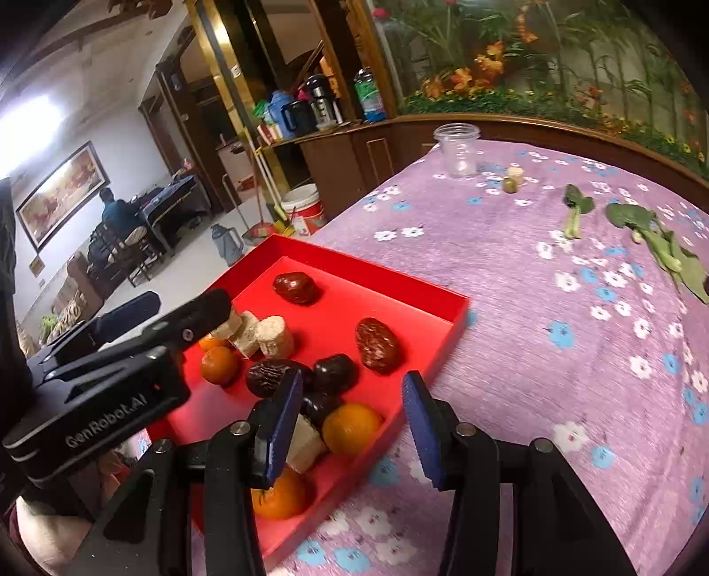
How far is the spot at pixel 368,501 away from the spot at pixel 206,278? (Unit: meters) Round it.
I'd say 2.30 m.

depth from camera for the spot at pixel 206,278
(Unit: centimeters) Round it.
I'd say 205 cm.

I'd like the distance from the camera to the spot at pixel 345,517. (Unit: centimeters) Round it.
13 cm.

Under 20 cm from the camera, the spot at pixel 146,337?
Yes

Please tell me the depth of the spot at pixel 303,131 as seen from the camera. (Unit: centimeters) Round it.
The depth is 139 cm.

